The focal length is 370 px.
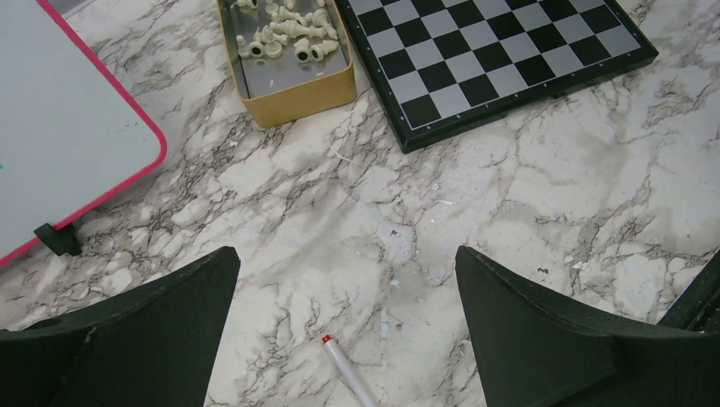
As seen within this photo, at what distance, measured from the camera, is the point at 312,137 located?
0.385 metres

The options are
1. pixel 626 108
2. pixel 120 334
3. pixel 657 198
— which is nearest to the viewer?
pixel 120 334

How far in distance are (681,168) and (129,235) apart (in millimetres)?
542

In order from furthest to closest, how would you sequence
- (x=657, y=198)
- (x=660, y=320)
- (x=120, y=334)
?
1. (x=657, y=198)
2. (x=660, y=320)
3. (x=120, y=334)

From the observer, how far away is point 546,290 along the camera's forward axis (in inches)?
3.83

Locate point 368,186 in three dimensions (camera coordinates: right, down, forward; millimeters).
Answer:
(5, -21, 363)

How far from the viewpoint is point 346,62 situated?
40.5cm

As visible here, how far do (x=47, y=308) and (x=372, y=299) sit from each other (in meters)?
0.308

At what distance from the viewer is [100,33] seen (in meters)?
0.454

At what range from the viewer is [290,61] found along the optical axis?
415 mm

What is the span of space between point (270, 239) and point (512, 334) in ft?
0.945

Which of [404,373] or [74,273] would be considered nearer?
[404,373]

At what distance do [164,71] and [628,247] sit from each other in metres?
0.521

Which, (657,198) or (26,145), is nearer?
(26,145)

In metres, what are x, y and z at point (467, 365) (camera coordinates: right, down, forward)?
(0.087, 0.131, 0.305)

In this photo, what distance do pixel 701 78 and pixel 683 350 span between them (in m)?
0.478

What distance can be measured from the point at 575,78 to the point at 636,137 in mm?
84

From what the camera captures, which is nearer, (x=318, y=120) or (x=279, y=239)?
(x=279, y=239)

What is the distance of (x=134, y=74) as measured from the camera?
1.407 ft

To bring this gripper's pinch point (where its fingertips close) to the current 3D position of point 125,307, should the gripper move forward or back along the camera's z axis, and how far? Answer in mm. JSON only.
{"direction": "back", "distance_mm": 64}

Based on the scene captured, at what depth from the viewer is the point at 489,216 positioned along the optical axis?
34.5 cm

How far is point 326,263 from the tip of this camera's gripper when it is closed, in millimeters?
197

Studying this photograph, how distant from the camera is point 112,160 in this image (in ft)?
1.106

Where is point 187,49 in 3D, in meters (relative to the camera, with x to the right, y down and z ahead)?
(-0.211, -0.190, 0.436)

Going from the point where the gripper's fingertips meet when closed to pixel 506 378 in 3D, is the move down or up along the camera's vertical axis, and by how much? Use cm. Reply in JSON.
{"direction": "down", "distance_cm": 2.7}

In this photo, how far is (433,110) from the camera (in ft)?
1.204

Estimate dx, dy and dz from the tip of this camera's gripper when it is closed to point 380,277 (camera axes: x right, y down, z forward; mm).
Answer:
(23, 44, 184)
